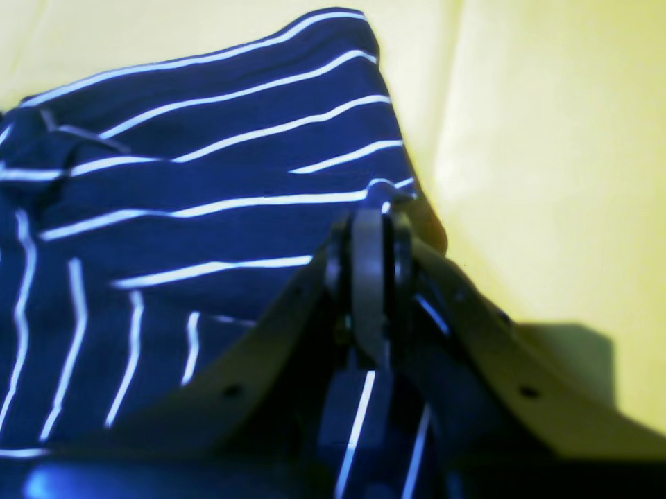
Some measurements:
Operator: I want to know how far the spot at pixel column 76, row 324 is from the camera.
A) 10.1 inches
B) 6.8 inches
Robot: B
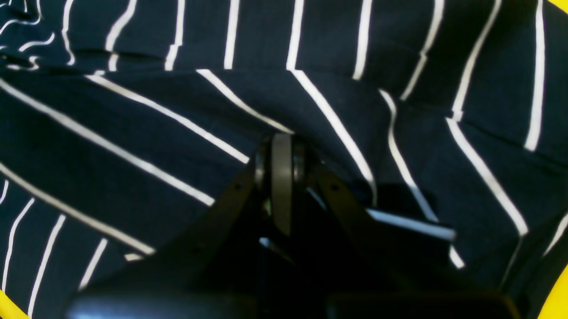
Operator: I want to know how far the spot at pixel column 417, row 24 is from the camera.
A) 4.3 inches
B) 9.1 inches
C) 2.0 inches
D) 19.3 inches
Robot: A
